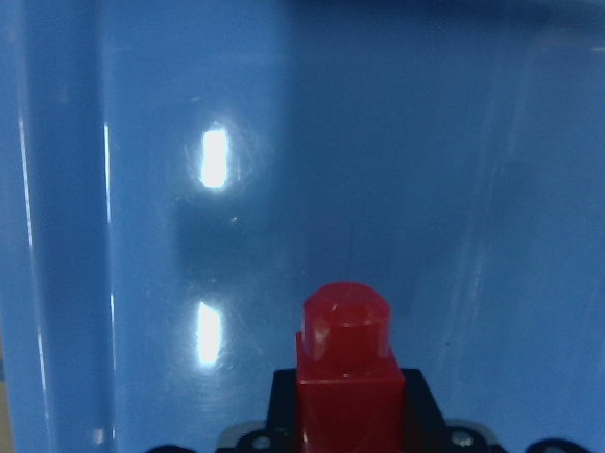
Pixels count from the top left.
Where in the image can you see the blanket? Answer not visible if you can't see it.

not visible

Can you tell how far the point at 164,111 is from the camera? Tell me briefly.

165 millimetres, roughly.

Tell me the distance from the viewpoint to the point at 211,393. Tell me briefly.

Roughly 198 millimetres from the viewpoint.

From the camera's point of view, how much farther is the tray located at 286,130 than the point at 475,434? Tell me briefly. Answer not visible if you can't see it.

56 millimetres more distance.

